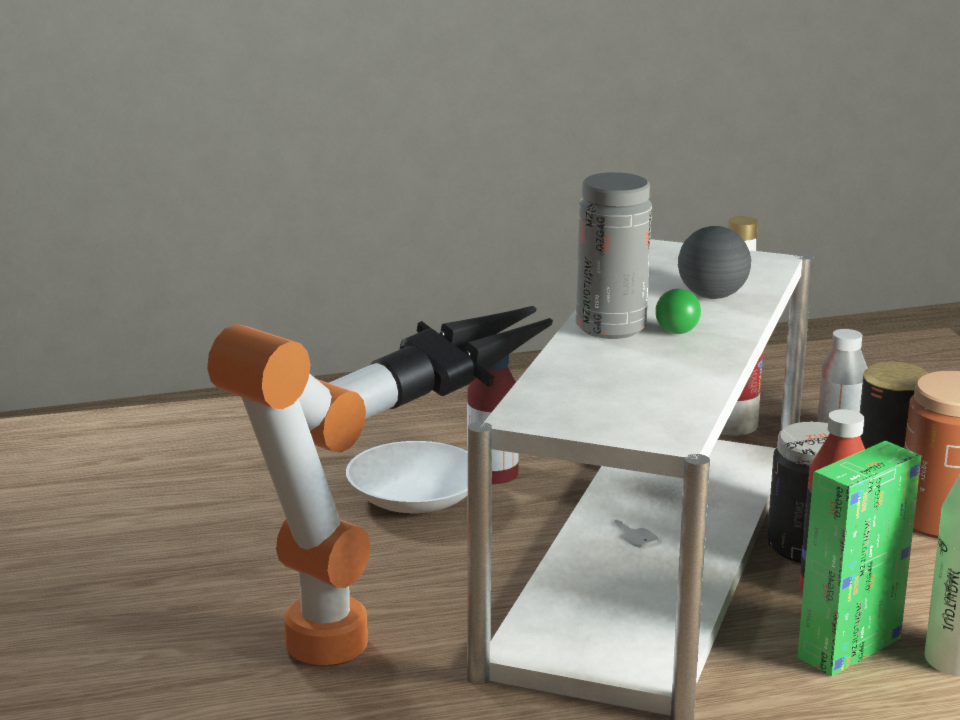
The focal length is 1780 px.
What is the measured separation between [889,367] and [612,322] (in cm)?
37.3

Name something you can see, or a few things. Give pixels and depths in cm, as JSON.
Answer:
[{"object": "jar", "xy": [613, 255], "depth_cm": 150.6}, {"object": "box", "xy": [858, 556], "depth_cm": 143.7}]

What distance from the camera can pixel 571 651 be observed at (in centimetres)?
146.7

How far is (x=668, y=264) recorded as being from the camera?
172.0 centimetres

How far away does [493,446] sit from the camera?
1376mm

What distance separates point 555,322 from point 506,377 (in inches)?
102.22

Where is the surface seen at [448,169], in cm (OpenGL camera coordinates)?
(-7.3, 44.1, -411.5)

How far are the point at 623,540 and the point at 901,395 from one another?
0.314 meters

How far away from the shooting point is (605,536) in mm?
1651

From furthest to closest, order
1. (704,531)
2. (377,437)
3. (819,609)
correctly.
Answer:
1. (377,437)
2. (819,609)
3. (704,531)

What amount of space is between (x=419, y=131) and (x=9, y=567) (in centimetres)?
255.0

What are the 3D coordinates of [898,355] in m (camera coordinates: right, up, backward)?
(0.496, 0.005, -2.107)

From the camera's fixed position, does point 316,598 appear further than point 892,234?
No

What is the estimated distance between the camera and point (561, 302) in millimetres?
4333

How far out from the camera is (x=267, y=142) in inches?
155.95

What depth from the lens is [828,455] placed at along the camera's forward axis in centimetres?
153.6

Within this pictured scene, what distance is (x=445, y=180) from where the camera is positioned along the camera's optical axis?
4.123 m

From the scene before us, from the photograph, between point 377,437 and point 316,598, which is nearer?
point 316,598
